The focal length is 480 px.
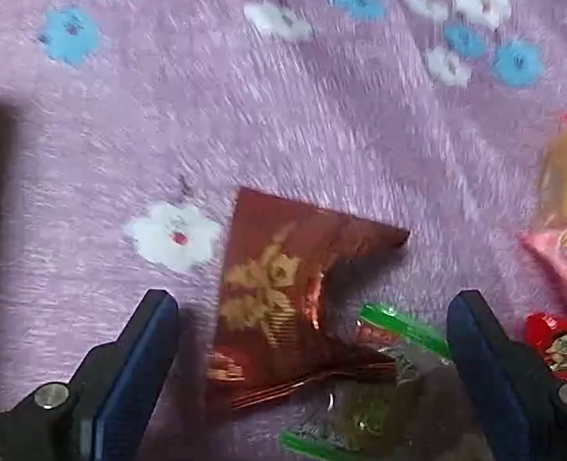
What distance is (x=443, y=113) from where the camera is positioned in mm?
171

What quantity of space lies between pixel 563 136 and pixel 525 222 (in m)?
0.04

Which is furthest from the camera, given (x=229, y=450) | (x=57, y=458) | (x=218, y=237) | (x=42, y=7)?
(x=42, y=7)

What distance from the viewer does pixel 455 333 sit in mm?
109

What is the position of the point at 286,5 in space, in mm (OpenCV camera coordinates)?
(0, -89, 177)

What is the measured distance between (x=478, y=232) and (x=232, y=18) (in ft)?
0.40

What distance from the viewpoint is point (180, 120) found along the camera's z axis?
156 millimetres

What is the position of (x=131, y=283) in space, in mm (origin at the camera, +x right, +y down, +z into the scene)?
(-44, 16, 136)

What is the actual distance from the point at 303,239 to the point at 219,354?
0.04 metres

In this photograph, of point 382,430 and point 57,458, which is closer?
point 57,458

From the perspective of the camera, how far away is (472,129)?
6.73 inches

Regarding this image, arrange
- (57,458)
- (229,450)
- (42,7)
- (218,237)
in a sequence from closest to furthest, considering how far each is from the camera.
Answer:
(57,458) < (229,450) < (218,237) < (42,7)

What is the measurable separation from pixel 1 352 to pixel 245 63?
0.13m

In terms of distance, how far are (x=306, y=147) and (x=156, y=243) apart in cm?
5.8

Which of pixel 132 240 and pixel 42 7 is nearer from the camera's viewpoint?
pixel 132 240

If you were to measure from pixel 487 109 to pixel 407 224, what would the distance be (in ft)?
0.22

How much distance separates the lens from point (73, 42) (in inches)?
6.40

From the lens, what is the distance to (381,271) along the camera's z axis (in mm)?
147

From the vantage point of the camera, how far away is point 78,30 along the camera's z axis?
164 millimetres

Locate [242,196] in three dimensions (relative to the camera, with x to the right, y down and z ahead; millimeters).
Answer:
(-13, -10, 148)

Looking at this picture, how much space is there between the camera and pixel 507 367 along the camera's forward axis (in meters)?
0.08

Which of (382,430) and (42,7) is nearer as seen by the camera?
(382,430)

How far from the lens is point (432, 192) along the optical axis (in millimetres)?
159
